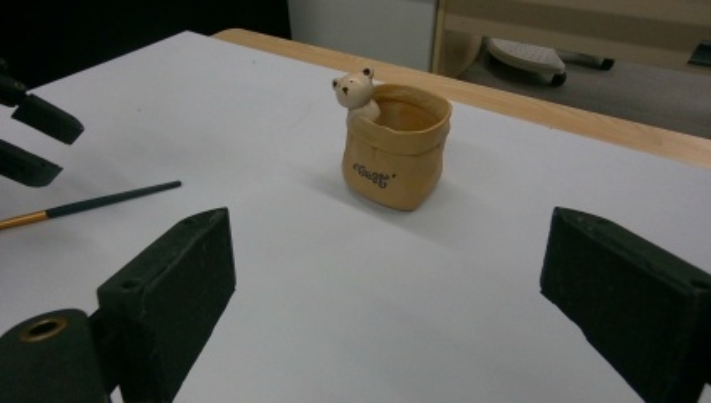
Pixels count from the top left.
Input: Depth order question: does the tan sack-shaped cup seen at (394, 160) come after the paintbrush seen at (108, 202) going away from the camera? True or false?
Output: false
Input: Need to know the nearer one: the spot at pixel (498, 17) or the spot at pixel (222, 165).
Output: the spot at pixel (222, 165)
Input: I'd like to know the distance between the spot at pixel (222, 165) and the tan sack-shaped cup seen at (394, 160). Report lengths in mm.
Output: 180 millimetres
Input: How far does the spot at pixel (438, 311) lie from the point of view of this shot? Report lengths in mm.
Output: 232 millimetres
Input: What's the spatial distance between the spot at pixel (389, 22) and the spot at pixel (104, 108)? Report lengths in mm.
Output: 1295 millimetres
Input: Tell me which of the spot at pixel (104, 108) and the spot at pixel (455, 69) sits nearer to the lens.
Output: the spot at pixel (104, 108)
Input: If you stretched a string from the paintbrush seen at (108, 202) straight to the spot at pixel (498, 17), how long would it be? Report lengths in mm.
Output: 1413 millimetres
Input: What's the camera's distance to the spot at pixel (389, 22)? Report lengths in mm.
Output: 1491 millimetres
